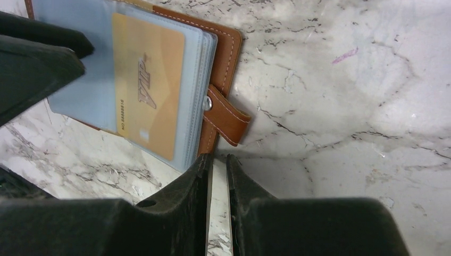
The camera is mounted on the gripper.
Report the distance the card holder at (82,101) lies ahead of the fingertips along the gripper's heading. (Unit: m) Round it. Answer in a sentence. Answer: The forward offset of the card holder at (82,101) from the gripper's fingertips along the gripper's axis is 0.05 m.
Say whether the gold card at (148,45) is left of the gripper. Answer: yep
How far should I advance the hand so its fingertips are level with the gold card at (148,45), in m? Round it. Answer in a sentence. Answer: Ignoring sideways offset, the gold card at (148,45) is ahead of the fingertips along the approach axis by 0.04 m.
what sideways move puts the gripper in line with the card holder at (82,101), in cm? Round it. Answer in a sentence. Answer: To be in line with the card holder at (82,101), the fingertips should slide 11 cm to the left.
